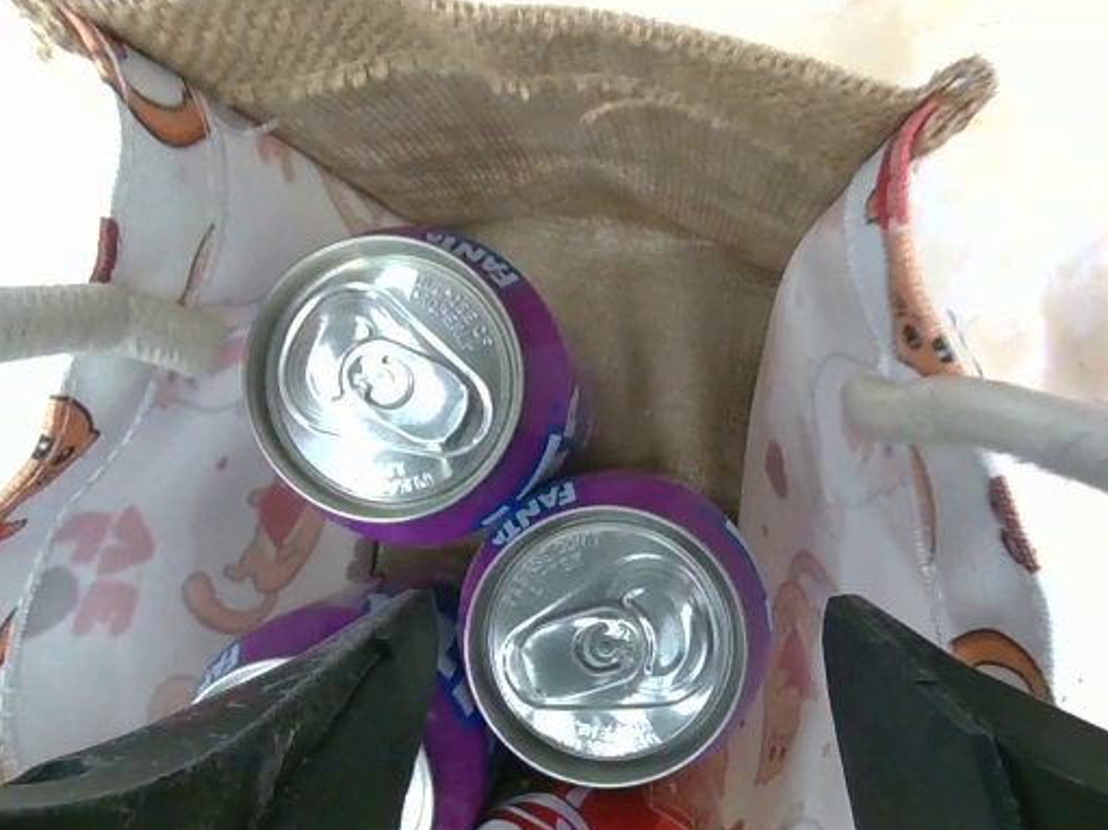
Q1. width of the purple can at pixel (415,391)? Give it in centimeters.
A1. approximately 6.1 centimeters

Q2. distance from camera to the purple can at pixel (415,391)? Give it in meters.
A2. approximately 0.160 meters

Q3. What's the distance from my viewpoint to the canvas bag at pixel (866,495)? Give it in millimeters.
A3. approximately 167 millimeters

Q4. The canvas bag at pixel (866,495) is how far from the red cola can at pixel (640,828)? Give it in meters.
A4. approximately 0.081 meters

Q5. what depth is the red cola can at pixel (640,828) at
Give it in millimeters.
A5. approximately 172 millimeters

